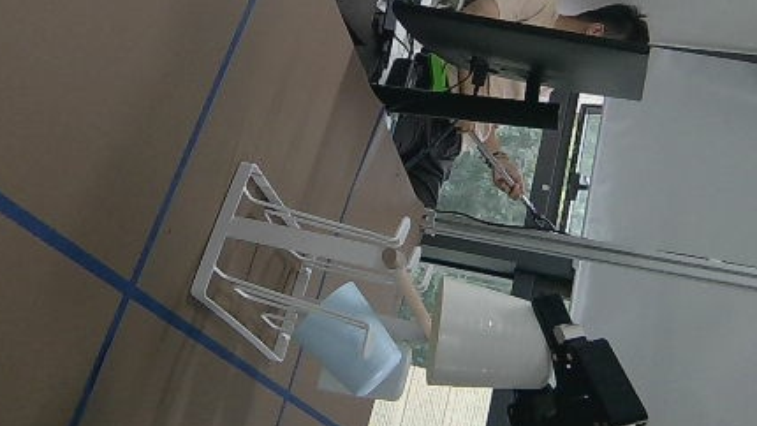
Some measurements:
(1) how wide the pale blue cup at <330, 340> is? [millimeters]
Solution: Around 79 mm.
